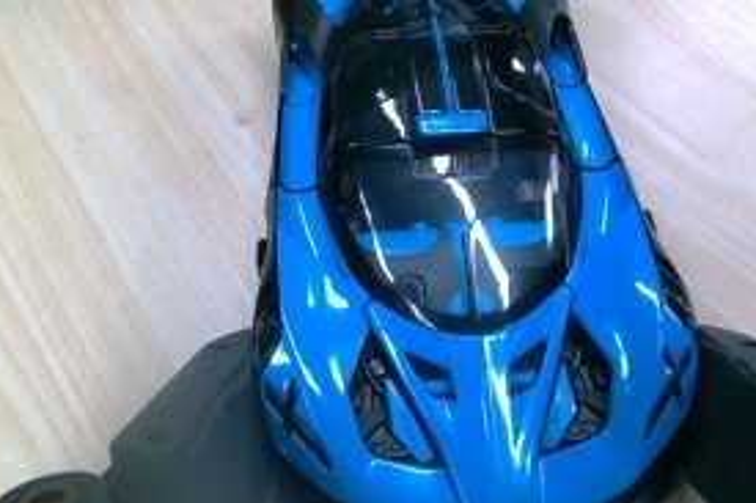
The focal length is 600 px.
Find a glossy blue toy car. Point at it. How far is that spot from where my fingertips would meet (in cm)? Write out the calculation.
Where the fingertips would meet: at (472, 364), depth ≈ 11.2 cm
Glossy blue toy car: at (471, 328), depth ≈ 9.0 cm
Ahead = object depth − fingertip depth = 9.0 − 11.2 = -2.2 cm
Right of the fingertips ≈ -0.2 cm
Down from the fingertips ≈ -0.7 cm
Distance = √(ahead² + right² + down²) = √((-2.2)² + (-0.2)² + (-0.7)²) = 2.3 cm
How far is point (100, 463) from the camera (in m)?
0.10
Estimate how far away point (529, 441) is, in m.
0.08
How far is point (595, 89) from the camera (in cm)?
15.2
